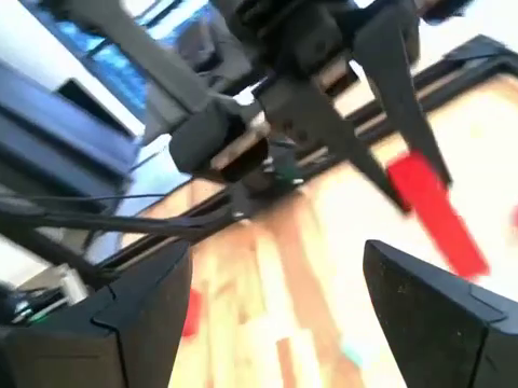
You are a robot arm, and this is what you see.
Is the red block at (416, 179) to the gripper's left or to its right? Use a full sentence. Relative to my fingers, the red block at (416, 179) is on my right.
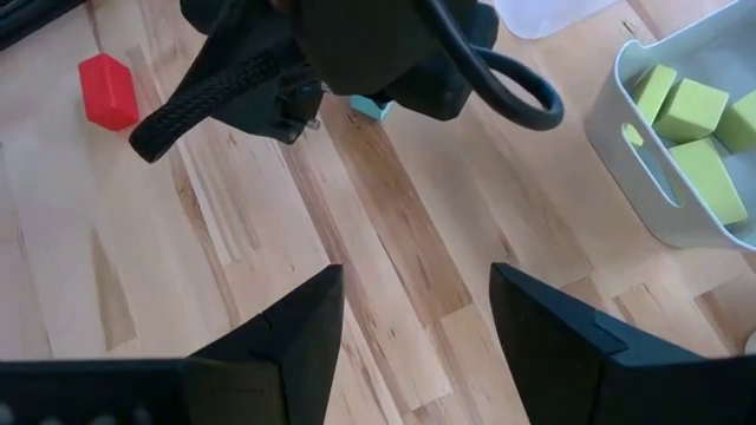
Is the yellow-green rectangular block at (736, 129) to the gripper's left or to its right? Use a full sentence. Relative to my fingers, the yellow-green rectangular block at (736, 129) is on my right.
